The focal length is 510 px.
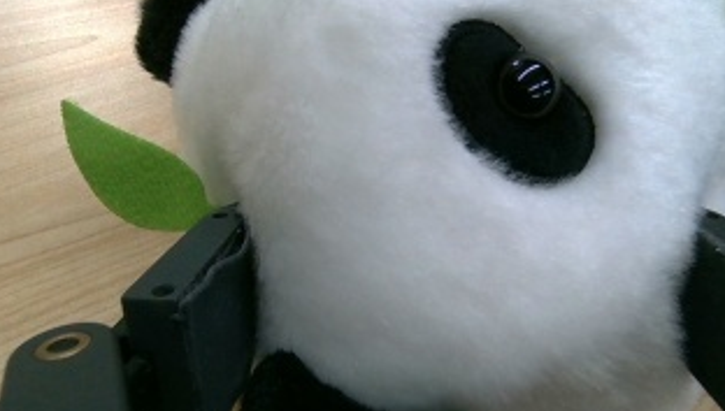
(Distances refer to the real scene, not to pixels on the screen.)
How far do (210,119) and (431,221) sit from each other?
0.156 feet

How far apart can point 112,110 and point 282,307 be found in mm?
123

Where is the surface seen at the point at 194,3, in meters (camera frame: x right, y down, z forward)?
(-0.035, -0.043, 0.111)

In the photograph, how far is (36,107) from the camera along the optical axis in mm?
168

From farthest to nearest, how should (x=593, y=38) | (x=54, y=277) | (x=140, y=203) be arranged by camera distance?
(x=54, y=277), (x=140, y=203), (x=593, y=38)

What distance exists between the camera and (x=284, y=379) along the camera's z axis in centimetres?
7.9

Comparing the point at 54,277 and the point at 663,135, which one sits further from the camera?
the point at 54,277

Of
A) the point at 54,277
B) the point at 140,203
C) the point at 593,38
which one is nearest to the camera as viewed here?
the point at 593,38

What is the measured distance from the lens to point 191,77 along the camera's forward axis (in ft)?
0.325

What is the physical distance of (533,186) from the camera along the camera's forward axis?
0.227 ft

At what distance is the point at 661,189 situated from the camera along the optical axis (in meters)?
0.071

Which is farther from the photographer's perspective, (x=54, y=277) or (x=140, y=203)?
(x=54, y=277)

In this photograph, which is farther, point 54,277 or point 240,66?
point 54,277

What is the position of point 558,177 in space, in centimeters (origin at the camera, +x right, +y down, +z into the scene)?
(2.8, -0.4, 7.0)

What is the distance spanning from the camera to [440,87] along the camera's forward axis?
7.0 cm

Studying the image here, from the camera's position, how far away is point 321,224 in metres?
0.074

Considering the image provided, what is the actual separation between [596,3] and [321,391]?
7.0 centimetres

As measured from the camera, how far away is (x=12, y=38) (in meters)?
0.183

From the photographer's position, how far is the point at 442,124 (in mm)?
70

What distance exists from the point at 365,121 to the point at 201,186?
53 millimetres

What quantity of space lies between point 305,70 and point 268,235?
27 millimetres

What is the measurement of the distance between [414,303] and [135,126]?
0.445ft

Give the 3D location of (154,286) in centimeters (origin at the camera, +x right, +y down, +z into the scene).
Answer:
(-2.8, 1.1, 7.0)
